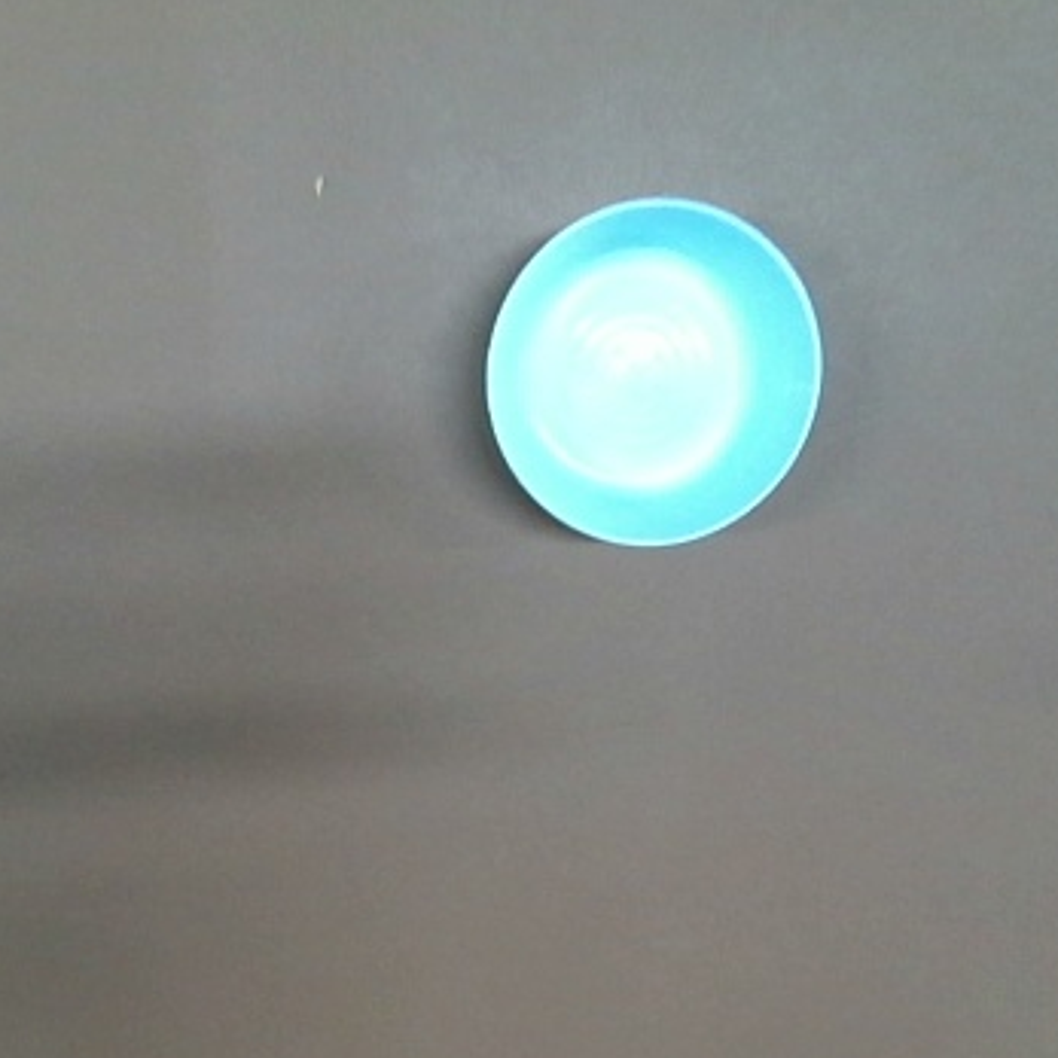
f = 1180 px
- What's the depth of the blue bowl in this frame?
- About 44.6 centimetres.
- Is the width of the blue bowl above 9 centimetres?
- Yes
